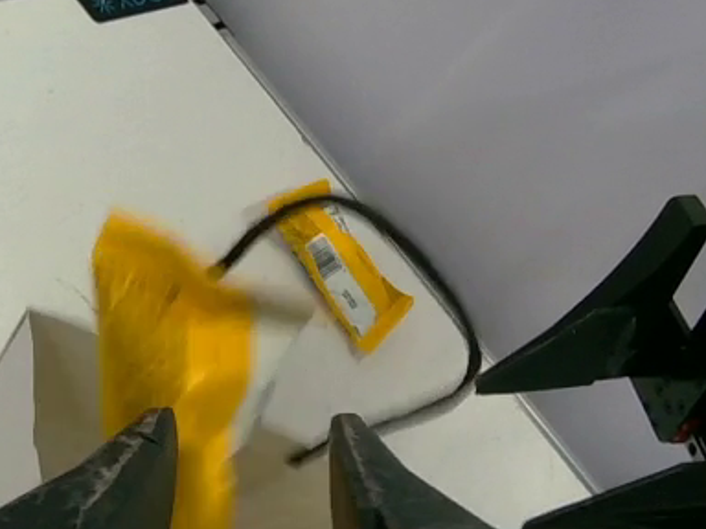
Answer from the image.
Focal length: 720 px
Prompt: The yellow packet seen at (366,303) on the left side of the tool? (Y/N)
Response: N.

Prompt: How far away along the pointing direction is the yellow packet seen at (366,303) from the gripper fingertips?
Response: 292 mm.

